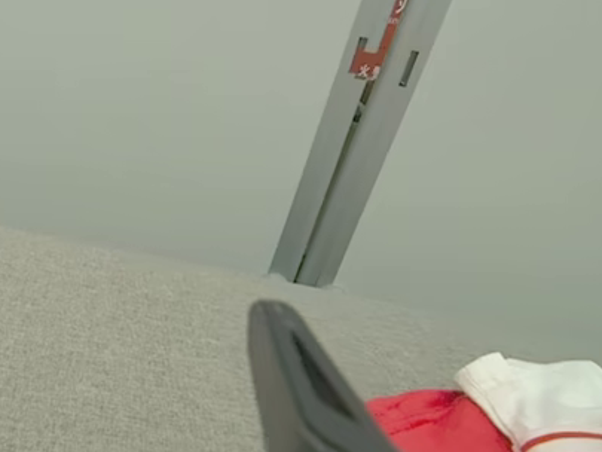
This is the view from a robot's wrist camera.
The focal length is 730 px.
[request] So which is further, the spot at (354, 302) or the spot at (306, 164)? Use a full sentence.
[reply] As for the spot at (354, 302) and the spot at (306, 164), the farther away is the spot at (306, 164).
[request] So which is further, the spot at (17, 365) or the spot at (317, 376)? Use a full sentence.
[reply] As for the spot at (17, 365) and the spot at (317, 376), the farther away is the spot at (17, 365).
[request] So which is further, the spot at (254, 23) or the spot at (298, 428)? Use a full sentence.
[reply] As for the spot at (254, 23) and the spot at (298, 428), the farther away is the spot at (254, 23).
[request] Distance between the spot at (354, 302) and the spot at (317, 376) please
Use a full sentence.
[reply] Going straight from the spot at (354, 302) to the spot at (317, 376) covers 427 millimeters.
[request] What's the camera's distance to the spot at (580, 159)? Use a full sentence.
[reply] The z-distance from the camera to the spot at (580, 159) is 848 millimeters.
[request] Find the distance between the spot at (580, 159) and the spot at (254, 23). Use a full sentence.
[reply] The real-world distance between the spot at (580, 159) and the spot at (254, 23) is approximately 362 millimeters.
